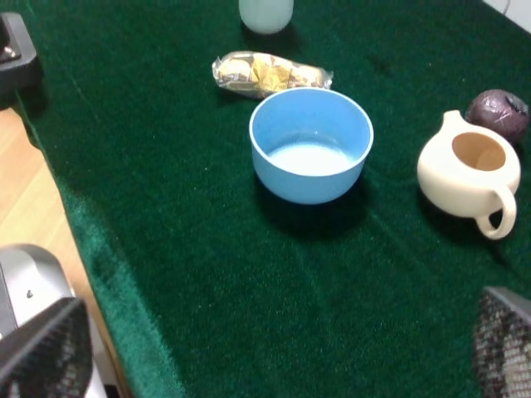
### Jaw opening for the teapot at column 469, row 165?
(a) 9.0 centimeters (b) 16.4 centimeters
a

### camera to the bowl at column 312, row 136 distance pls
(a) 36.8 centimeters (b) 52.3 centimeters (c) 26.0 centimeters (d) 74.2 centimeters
b

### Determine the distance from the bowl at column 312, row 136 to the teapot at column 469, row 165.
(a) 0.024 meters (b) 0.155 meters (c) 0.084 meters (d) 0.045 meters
b

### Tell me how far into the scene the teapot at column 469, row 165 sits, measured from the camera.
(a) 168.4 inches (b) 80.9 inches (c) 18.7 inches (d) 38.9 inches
c

